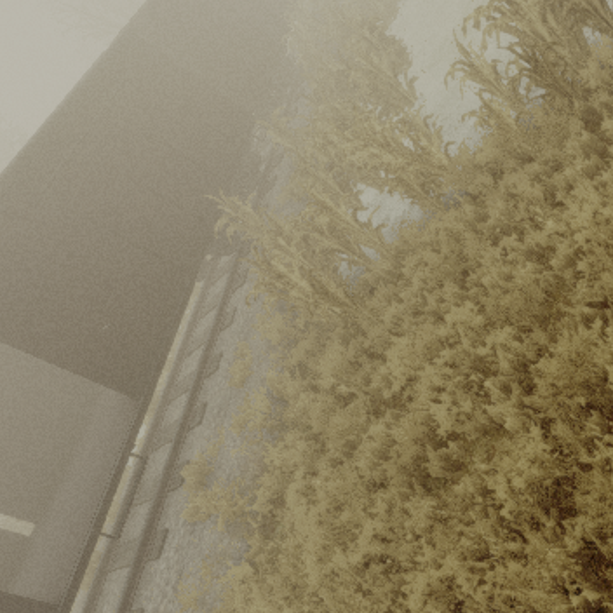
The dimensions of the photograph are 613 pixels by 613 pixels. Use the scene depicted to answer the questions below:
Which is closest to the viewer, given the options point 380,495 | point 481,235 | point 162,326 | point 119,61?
point 380,495

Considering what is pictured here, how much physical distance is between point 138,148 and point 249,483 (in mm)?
6890

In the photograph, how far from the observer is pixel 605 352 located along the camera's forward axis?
14.8 ft

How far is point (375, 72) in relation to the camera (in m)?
10.5

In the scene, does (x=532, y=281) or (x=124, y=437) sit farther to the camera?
(x=124, y=437)

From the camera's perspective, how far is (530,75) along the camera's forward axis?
5.98 meters

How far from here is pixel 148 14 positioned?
13.1 meters

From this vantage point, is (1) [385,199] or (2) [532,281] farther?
(1) [385,199]

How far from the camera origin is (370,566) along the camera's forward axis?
19.4 ft

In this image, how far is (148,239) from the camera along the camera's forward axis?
419 inches

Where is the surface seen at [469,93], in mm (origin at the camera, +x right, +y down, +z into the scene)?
(2983, -3927, 9573)

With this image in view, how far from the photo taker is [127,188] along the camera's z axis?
10.8m

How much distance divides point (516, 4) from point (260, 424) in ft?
22.7

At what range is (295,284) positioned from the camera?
27.3 feet

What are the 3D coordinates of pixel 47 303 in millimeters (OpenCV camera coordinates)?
(-4030, -122, 9070)

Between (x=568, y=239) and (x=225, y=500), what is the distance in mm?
5671

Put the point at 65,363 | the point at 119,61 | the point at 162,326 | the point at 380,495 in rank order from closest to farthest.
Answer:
1. the point at 380,495
2. the point at 65,363
3. the point at 162,326
4. the point at 119,61

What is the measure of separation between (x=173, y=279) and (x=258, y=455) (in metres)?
3.71

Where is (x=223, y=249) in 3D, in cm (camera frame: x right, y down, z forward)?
(-187, -137, 1277)

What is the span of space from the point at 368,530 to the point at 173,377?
7.56 meters

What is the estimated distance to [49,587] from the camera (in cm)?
855

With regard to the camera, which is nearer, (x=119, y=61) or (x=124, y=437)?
(x=124, y=437)

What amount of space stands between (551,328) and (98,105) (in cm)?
981
